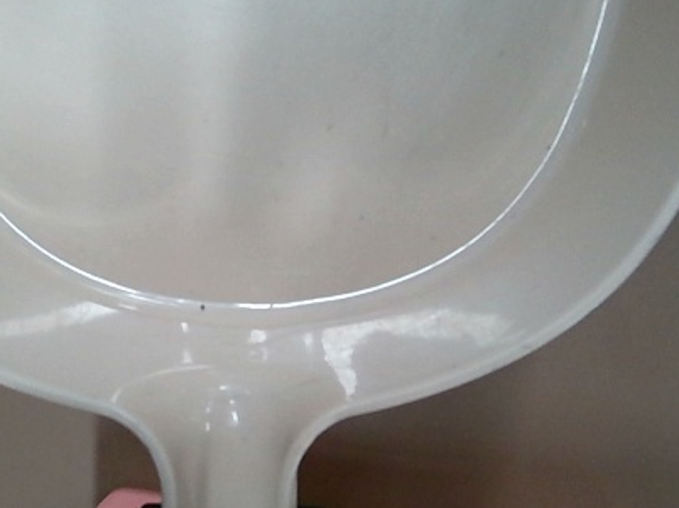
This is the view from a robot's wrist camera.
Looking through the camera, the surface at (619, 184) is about 168 millimeters away.
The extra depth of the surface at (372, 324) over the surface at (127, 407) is 32 millimeters.
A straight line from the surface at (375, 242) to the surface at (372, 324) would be 25 millimeters long.
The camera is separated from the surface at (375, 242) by 186 millimeters.
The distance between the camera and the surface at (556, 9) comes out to 183 millimeters.
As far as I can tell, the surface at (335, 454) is 339 millimeters from the camera.
